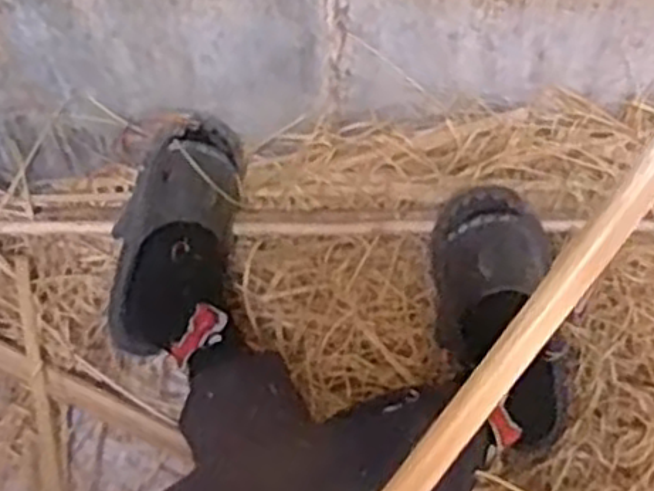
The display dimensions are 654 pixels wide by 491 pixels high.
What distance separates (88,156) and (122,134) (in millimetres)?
68

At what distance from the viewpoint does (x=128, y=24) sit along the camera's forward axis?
3.163ft

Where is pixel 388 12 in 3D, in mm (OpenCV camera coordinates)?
(63, -243, 936)

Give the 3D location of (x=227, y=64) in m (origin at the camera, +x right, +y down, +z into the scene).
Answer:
(-0.111, -0.203, 1.010)

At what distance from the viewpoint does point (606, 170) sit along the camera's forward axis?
1.01 metres

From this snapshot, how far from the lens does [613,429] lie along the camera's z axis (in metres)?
0.96

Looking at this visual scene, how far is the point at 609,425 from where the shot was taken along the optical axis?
3.166 feet

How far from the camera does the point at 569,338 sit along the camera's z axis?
39.61 inches

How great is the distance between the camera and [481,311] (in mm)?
984

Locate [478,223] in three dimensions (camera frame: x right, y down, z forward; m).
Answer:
(0.169, -0.025, 1.010)

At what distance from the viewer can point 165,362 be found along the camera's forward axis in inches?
41.81

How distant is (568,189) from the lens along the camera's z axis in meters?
1.03

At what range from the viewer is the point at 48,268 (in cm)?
112.3

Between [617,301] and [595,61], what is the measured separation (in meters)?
0.26
